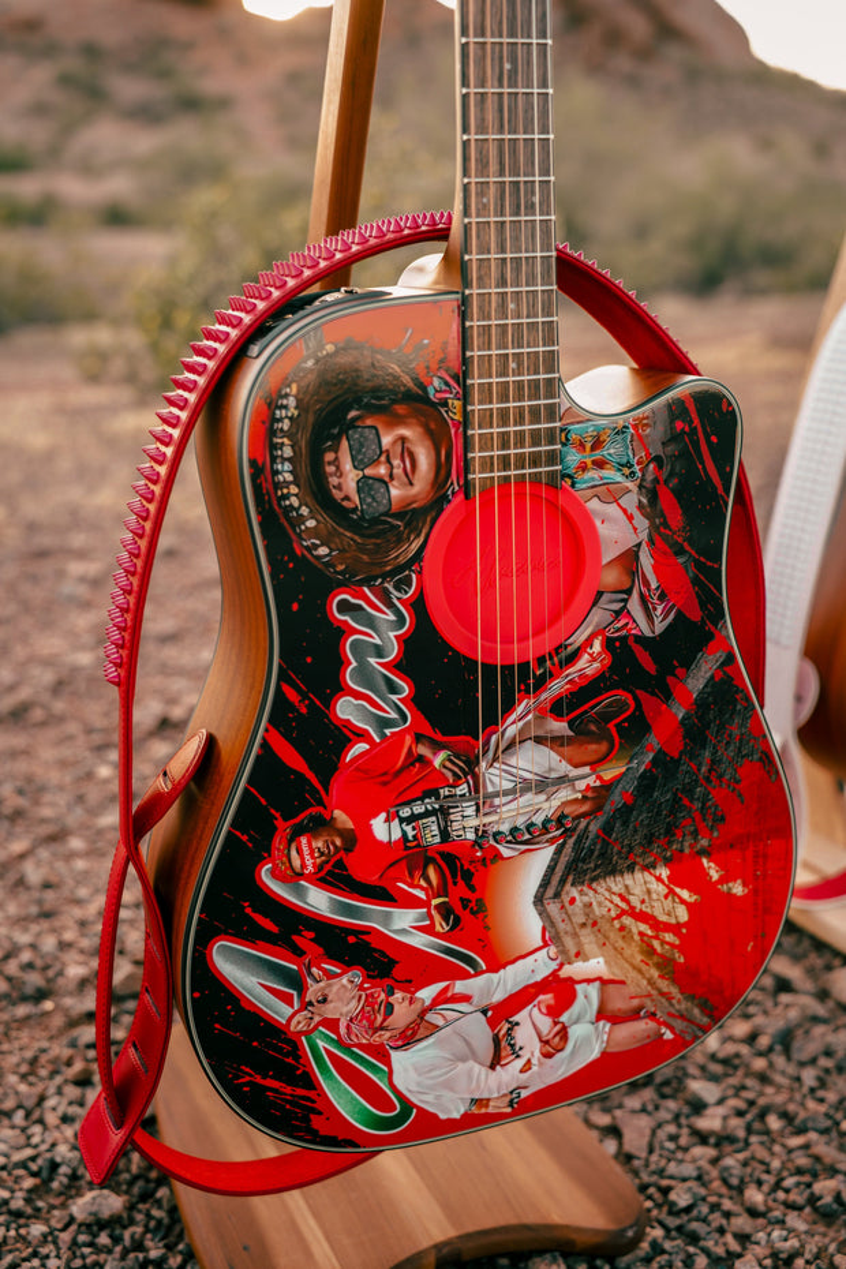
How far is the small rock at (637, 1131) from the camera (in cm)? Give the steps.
Edge pixels: (634, 1112), (634, 1156)
Physical size ≈ 5.3 cm
Size in pixels = 1156 − 1112 = 44 px
Focal length ≈ 1010 px
Depth = focal length × physical size / size in pixels = 1010 × 5.3 / 44 = 121.7 cm
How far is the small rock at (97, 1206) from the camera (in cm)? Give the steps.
Edge pixels: (69, 1209), (126, 1203)
Physical size ≈ 6.0 cm
Size in pixels = √((126 − 69)² + (1209 − 1203)²) = 57 px
Depth = focal length × physical size / size in pixels = 1010 × 6.0 / 57 = 106.3 cm
